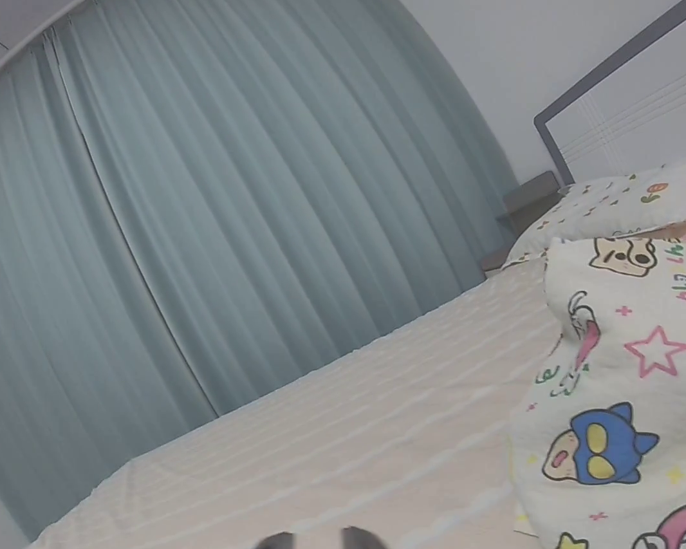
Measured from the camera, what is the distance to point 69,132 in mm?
1336

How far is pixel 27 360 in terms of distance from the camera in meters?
1.201

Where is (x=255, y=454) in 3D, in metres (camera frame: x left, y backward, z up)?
(0.144, -0.483, -0.292)

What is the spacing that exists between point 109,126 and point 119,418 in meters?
1.390

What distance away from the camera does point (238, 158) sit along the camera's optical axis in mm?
1406

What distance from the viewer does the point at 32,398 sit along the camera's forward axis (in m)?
1.180

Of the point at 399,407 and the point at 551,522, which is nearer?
the point at 551,522

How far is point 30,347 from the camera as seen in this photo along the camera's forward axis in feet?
3.971

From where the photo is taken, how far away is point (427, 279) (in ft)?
4.712

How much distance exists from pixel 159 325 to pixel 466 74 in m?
1.779

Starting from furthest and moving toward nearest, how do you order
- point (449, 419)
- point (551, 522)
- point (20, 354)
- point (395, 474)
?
point (20, 354) > point (449, 419) > point (395, 474) > point (551, 522)

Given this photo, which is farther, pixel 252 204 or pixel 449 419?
pixel 252 204

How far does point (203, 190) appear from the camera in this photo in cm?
137.7

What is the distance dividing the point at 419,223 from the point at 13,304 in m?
2.003

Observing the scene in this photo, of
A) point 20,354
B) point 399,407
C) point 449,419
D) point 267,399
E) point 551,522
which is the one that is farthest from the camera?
point 20,354

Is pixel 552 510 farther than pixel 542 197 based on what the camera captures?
No

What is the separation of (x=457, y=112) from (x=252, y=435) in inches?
63.78

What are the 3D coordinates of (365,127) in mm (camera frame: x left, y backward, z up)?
(-106, -1476, 649)

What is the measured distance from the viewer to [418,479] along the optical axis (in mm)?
245

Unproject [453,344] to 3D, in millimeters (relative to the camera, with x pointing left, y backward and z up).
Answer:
(-202, -587, -120)

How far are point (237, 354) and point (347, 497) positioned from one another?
44.77 inches

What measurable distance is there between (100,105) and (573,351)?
199.1 centimetres

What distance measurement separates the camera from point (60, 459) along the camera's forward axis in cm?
115.7
